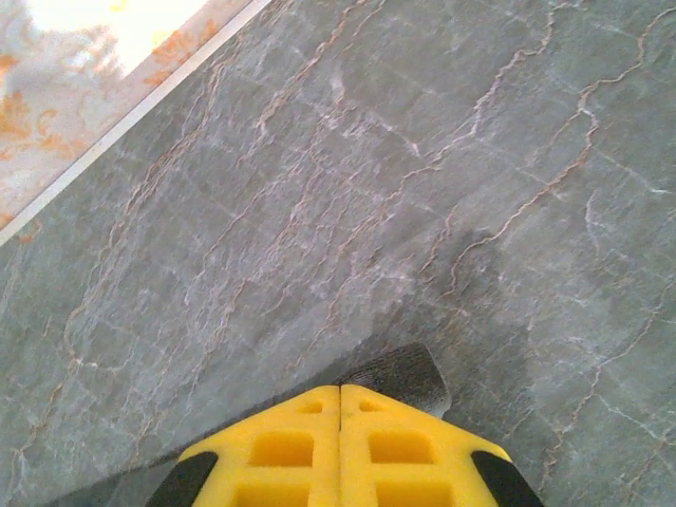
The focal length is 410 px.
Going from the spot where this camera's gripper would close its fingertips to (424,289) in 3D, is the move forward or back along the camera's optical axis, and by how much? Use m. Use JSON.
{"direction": "forward", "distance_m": 0.046}

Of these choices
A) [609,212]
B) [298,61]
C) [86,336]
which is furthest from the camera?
[86,336]

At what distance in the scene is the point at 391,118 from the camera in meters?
0.144

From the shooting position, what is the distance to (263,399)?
0.501ft

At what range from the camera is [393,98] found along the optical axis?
0.144 meters

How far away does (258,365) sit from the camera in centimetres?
15.4

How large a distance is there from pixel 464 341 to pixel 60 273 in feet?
0.555

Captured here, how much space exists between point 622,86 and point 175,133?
0.521ft

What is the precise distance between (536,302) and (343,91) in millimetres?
98

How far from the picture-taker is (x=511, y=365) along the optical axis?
0.433ft

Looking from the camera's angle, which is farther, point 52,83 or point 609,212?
point 52,83

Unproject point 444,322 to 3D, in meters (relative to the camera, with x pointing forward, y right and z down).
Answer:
(0.138, 0.034, 0.024)

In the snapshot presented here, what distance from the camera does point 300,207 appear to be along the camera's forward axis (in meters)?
0.151

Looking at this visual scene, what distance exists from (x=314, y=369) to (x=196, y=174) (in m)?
0.088

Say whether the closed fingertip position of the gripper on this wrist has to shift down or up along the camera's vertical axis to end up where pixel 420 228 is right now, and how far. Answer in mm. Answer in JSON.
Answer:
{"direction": "up", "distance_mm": 42}

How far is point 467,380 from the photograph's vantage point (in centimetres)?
13.5

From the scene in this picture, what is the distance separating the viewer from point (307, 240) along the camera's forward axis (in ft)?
0.493

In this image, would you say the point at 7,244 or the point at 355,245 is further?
the point at 7,244

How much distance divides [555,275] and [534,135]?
1.78 inches

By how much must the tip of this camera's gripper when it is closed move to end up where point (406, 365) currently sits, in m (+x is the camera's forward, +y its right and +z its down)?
(0.043, 0.021, 0.003)

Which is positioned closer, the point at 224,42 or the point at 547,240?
the point at 547,240

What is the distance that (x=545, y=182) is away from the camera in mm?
131

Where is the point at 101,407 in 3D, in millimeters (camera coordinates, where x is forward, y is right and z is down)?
(170, -100, 65)

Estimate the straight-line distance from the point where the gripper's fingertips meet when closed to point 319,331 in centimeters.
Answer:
5.6

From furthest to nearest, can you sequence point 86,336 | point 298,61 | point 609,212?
1. point 86,336
2. point 298,61
3. point 609,212

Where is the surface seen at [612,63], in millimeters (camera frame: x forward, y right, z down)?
(128, 84, -58)
